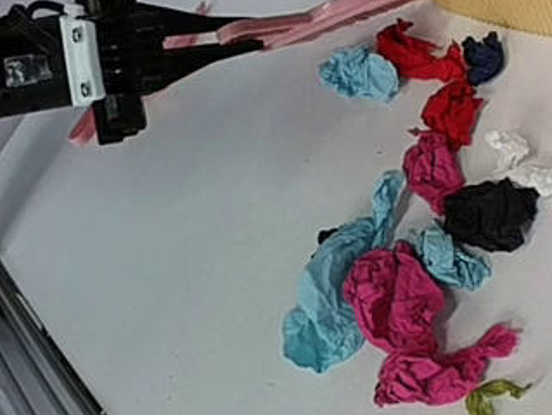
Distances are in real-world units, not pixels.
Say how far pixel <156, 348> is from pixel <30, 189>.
Roughly 13.7in in a straight line.
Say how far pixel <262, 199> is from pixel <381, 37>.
Roughly 6.2in in a straight line.
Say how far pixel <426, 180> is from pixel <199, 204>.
Roughly 8.1in in a straight line.
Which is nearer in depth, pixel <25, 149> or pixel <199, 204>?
Should be pixel <199, 204>.
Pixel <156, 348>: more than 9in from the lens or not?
yes
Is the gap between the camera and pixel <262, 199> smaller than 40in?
yes
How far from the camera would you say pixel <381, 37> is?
Around 17.4in.
